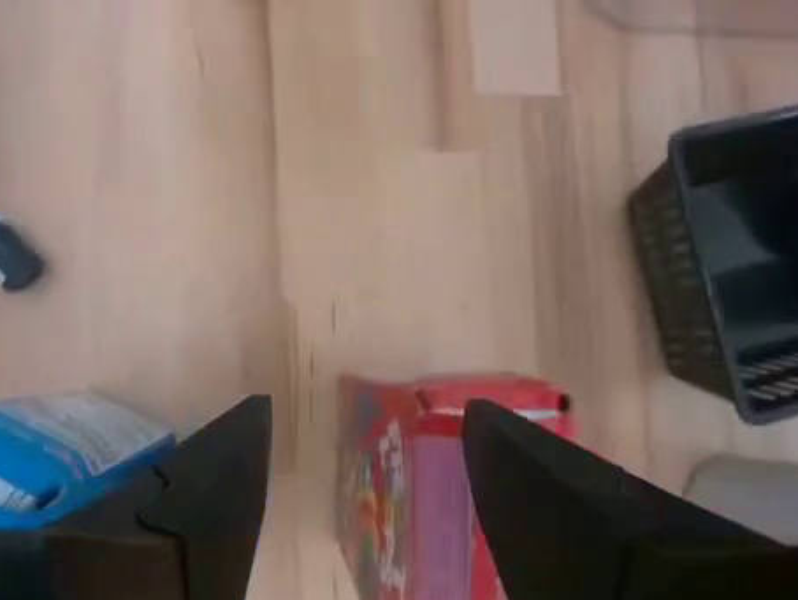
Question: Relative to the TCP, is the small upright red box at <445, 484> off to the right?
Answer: Yes.

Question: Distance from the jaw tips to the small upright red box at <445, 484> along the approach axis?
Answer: About 0.006 meters.

